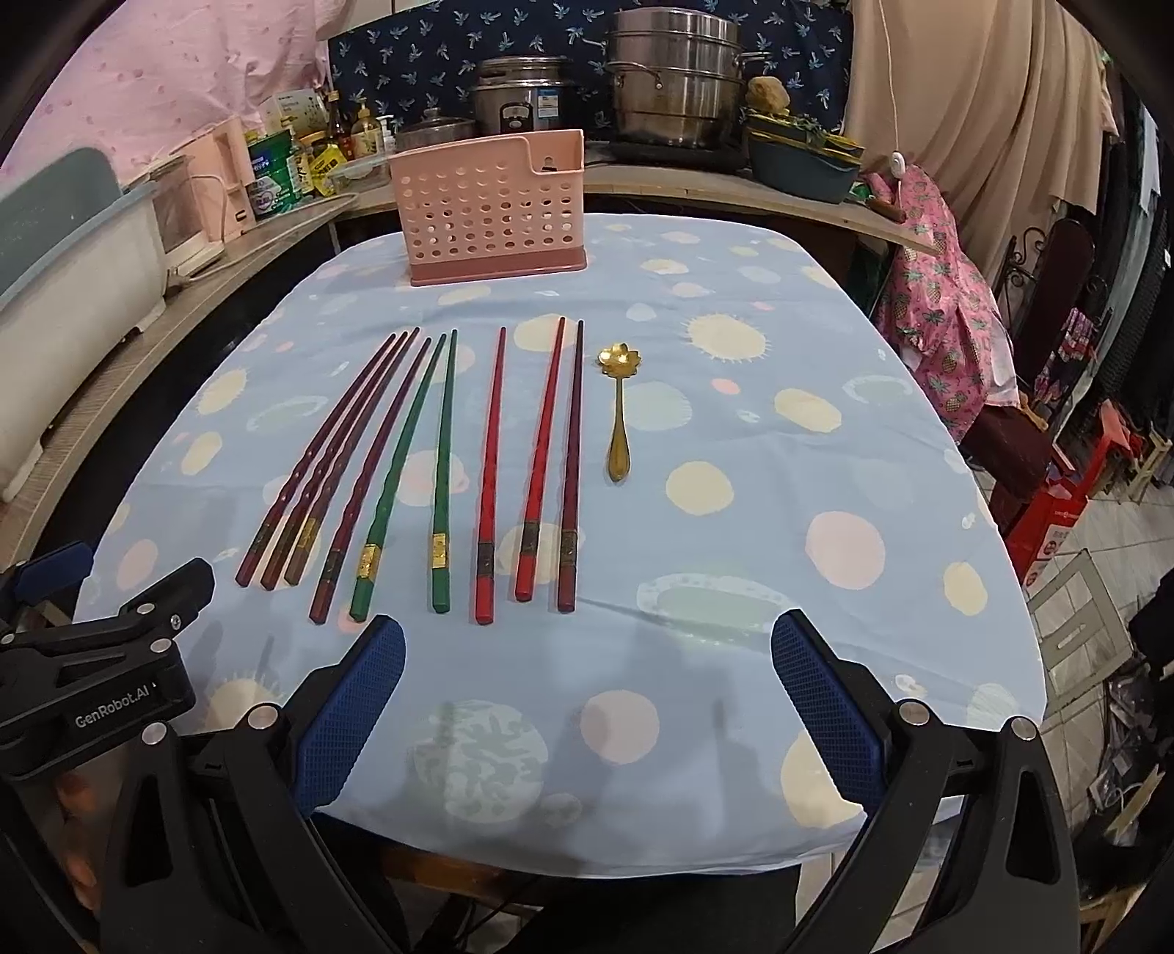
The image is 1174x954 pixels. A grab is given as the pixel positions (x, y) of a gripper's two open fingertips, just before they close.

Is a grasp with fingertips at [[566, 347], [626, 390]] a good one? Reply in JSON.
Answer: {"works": false, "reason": "slips"}

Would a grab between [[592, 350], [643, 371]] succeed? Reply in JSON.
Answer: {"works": true}

